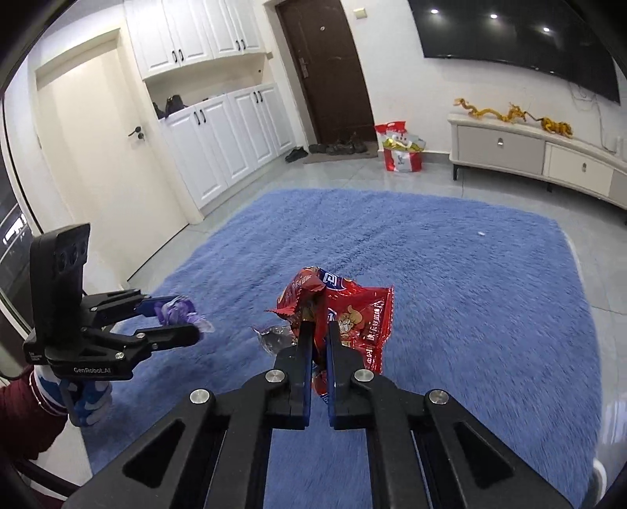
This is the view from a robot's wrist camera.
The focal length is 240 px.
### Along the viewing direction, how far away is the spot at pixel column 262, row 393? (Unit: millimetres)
68

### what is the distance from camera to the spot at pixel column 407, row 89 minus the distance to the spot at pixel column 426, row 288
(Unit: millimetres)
1047

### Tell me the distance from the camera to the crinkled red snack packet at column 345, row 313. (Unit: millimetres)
119

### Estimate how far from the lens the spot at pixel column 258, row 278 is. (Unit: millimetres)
294

